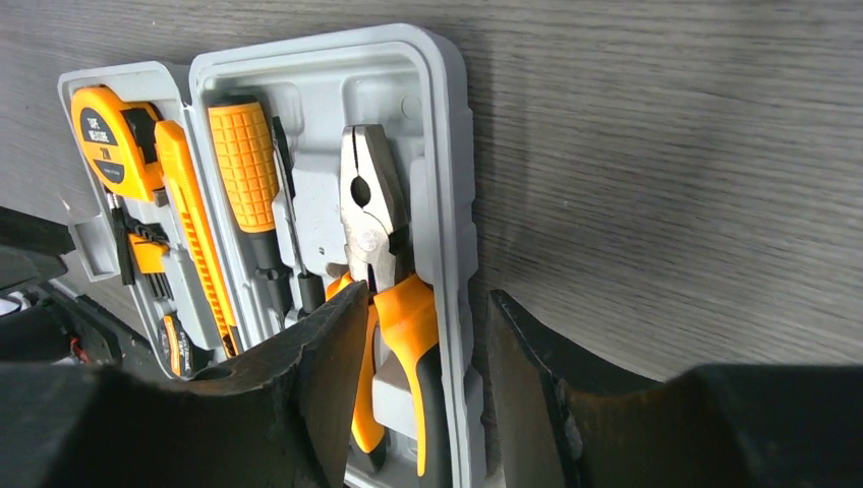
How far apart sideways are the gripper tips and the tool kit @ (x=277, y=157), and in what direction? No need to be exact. 6 cm left
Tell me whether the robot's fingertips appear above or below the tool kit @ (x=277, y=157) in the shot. below
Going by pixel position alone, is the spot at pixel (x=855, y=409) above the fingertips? no
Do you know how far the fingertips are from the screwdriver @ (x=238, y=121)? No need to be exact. 10 cm
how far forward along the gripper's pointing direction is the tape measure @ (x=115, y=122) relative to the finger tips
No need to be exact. 10 cm
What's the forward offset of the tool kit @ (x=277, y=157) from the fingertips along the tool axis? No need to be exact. 6 cm
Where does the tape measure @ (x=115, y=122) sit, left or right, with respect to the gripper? left
